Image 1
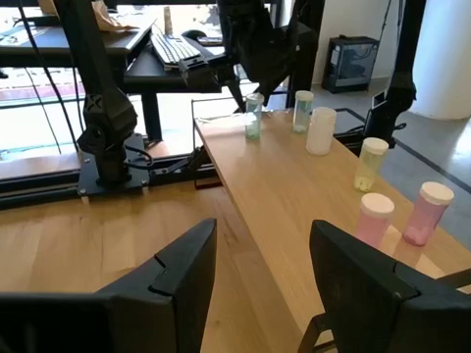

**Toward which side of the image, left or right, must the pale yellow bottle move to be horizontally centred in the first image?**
left

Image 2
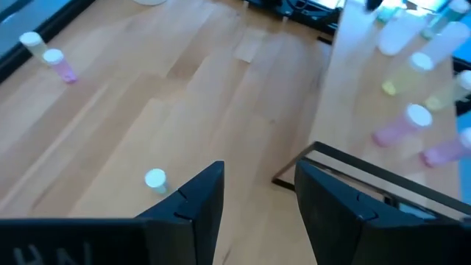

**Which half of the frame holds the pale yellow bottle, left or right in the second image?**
right

